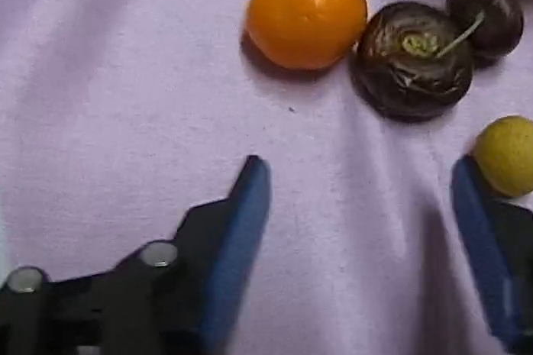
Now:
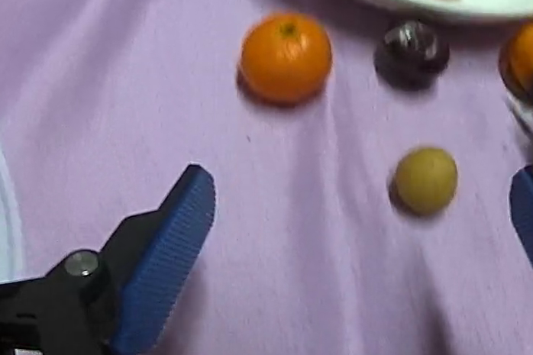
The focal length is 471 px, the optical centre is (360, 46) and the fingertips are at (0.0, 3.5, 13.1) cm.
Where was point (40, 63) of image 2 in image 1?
[25, 19]
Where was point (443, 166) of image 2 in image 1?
out of view
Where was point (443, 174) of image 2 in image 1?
out of view
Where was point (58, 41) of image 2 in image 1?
out of view
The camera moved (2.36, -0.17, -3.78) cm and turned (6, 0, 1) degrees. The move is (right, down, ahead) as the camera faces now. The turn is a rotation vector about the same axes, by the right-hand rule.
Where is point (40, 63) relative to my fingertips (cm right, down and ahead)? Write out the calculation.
Same point in image 1: (25, 19)
Lens distortion: too large to triangulate
Depth: about 17.0 cm
Right of the camera: about -14.0 cm
Down from the camera: about 0.8 cm
Offset = (right, down, depth) - fingertips = (-14.0, 0.8, 17.0) - (0.0, 3.5, 13.1) = (-14.0, -2.7, 3.9) cm
Would closing now pinch that exact spot? no
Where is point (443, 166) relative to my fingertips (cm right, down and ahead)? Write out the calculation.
Same point in image 1: out of view, so can't triangulate
Depth: about 17.2 cm
Right of the camera = (x - centre x) * depth / focal length = (443 - 360) * 17.2 / 471 = 3.0 cm
Down from the camera = (y - centre y) * depth / focal length = (166 - 46) * 17.2 / 471 = 4.4 cm
Offset = (right, down, depth) - fingertips = (3.0, 4.4, 17.2) - (0.0, 3.5, 13.1) = (3.0, 0.9, 4.1) cm
Would closing now pinch that exact spot? no
